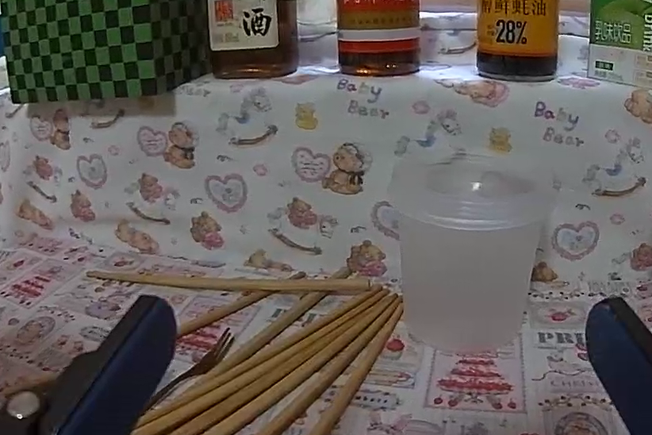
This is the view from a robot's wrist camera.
(1) Listing them right to left as the camera sees them, which should I name first, the small metal fork at pixel (201, 365) or the translucent plastic cup at pixel (469, 259)?
A: the small metal fork B: the translucent plastic cup
Solution: B: the translucent plastic cup
(2) Choose true or false: the translucent plastic cup at pixel (469, 259) is to the right of the small metal fork at pixel (201, 365).
A: false B: true
Solution: B: true
(3) Which way, left or right, is the wrong direction to pan the camera to centre the green drink carton at pixel (636, 13)?
A: left B: right
Solution: A: left
